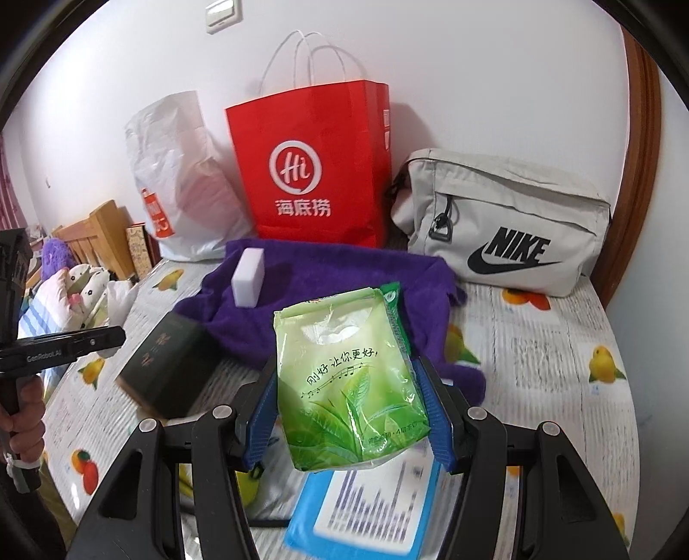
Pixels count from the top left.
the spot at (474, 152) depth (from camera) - 36.8 cm
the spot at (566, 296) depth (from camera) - 32.2 cm
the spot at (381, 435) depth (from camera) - 8.7 cm
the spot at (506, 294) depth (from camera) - 34.4 cm
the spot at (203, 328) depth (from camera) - 26.1 cm
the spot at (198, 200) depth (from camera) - 37.7 cm
